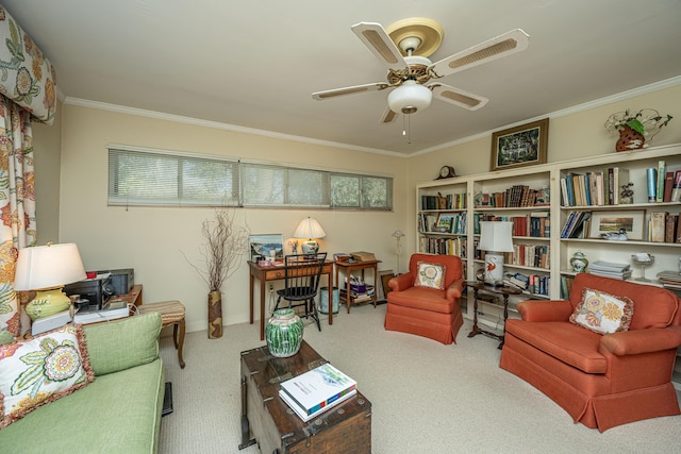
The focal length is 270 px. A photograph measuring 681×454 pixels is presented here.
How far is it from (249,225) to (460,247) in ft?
8.99

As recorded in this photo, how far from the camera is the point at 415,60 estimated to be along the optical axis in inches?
58.7

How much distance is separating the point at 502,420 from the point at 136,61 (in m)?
3.46

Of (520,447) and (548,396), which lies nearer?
(520,447)

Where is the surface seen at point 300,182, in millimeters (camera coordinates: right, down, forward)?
(-543, -608, 3723)

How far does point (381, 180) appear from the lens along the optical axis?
14.6 feet

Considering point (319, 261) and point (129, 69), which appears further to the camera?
point (319, 261)

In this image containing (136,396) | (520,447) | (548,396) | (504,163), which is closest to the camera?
(136,396)

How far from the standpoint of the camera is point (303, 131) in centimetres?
346

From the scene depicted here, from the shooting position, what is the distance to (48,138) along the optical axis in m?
2.28

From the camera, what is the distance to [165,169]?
116 inches

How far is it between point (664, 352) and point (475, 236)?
6.16 feet

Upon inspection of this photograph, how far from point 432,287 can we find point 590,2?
102 inches

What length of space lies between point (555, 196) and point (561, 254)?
58 cm

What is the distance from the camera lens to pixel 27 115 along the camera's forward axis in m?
1.83

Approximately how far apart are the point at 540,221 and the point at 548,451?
2118 mm

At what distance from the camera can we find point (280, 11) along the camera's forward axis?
1.49 meters

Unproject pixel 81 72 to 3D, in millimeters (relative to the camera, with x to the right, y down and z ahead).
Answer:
(-2001, -1192, 2113)

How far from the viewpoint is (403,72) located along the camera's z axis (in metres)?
1.57

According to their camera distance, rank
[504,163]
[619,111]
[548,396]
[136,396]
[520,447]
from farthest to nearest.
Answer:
[504,163], [619,111], [548,396], [520,447], [136,396]

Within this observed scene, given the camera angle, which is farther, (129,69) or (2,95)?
(129,69)

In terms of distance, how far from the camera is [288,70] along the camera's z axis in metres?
2.06

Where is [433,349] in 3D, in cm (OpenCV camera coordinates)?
(90, 119, 266)
